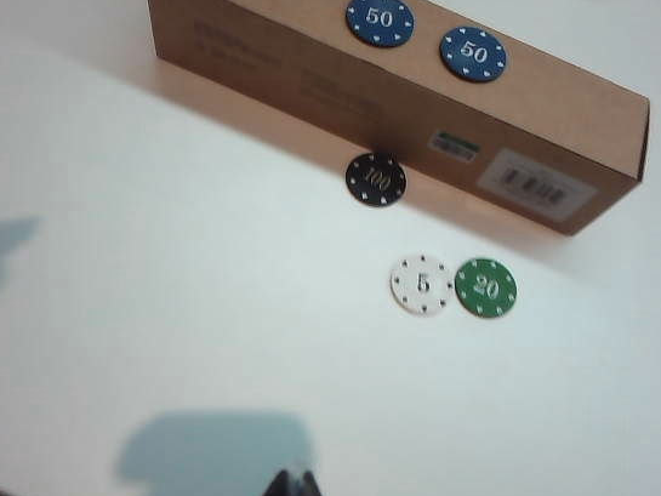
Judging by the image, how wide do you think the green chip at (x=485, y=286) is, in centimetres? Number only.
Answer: 3.9
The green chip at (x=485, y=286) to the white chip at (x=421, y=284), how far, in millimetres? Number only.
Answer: 40
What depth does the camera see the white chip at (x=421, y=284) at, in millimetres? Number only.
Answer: 324
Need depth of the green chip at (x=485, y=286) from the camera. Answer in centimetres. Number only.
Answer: 33.1
